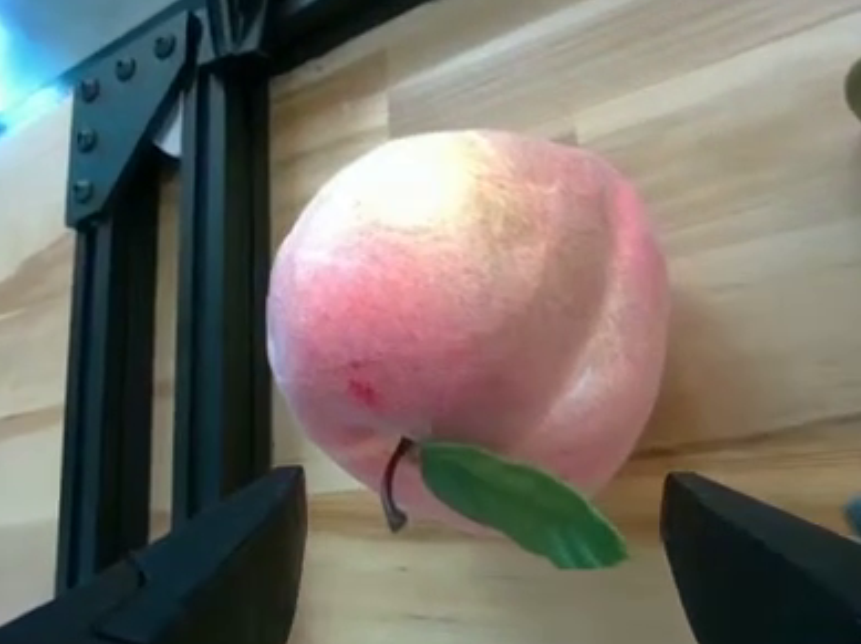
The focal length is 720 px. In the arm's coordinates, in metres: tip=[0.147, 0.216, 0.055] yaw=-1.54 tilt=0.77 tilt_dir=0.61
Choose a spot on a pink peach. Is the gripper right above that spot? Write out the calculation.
Pink peach: pixel (470, 324)
Where the gripper would land: (486, 499)
Gap right in the picture: about 0.001 m
Gap up in the picture: about 0.025 m
Picture right, in the arm's axes = (cos(yaw), sin(yaw)) = (cos(-1.54), sin(-1.54)) = (0.031, -1.000)
Picture up, in the arm's axes = (-sin(yaw), cos(yaw)) = (1.000, 0.031)
Move = gap right * picture right + gap up * picture up = 0.001 * (0.031, -1.000) + 0.025 * (1.000, 0.031) = (0.025, 0.000) m
New position = tip + move = (0.147, 0.216) + (0.025, 0.000) = (0.172, 0.216) m
Distance to move = sqrt(0.025^2 + 0.000^2) = 0.025 m
Lined up (within 0.02 m)? 0.025 >= 0.02, so no
